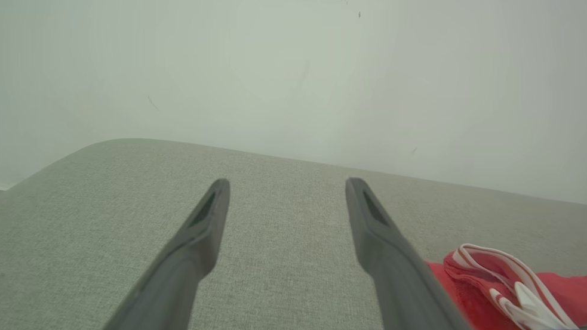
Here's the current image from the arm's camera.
### Tell me the distance from the camera to pixel (x=571, y=51). No need to be exact. Don't use digits.
fifty-five centimetres

### Measure the straight-line distance from pixel (x=185, y=90) to pixel (x=571, y=51). No need to be exact. Don't use digits.
seventy-six centimetres

### Taking depth into account, what's the distance between pixel (x=352, y=101) and pixel (x=255, y=81)? No need to be exact. Don't use digits.
twenty centimetres

### Please report the distance between the lens and pixel (x=344, y=123). No need to be exact. Don't use digits.
sixty-two centimetres

### Is the camera more than 40 centimetres away from pixel (x=278, y=319)? Reply YES or NO.
NO

### How far from the camera would you say pixel (x=97, y=270) is? No need to be exact. Don't use digits.
twenty-three centimetres

### Distance from camera to pixel (x=352, y=101): does it exceed 20 centimetres? Reply YES or NO.
YES

